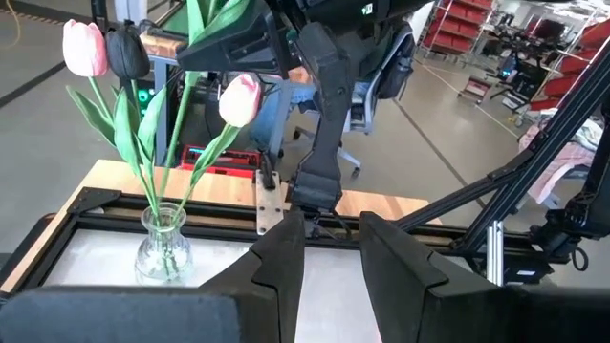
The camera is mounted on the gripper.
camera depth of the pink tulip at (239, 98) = 293 millimeters.
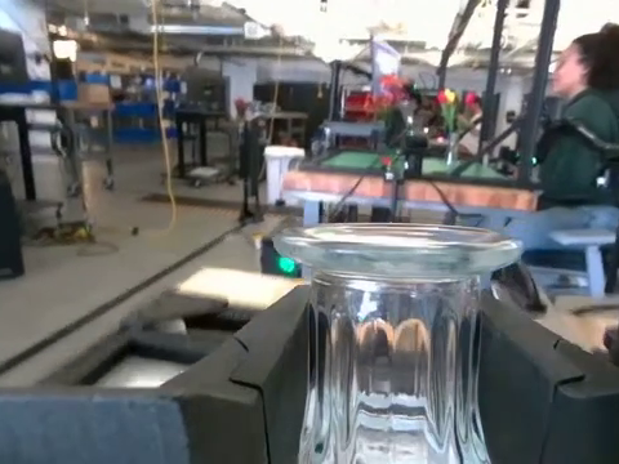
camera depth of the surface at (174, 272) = 2791 millimeters.
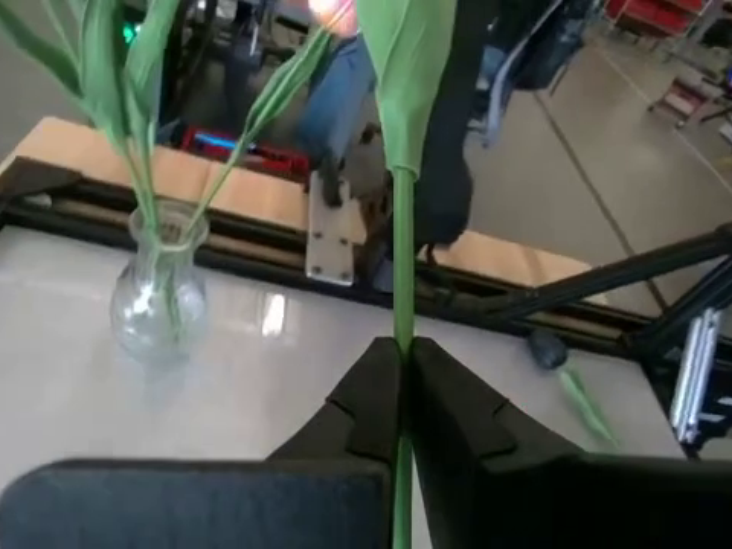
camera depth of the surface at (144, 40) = 250 millimeters.
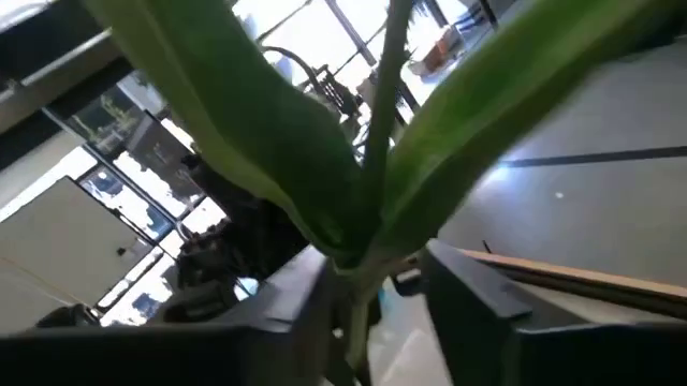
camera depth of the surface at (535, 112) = 75 millimeters.
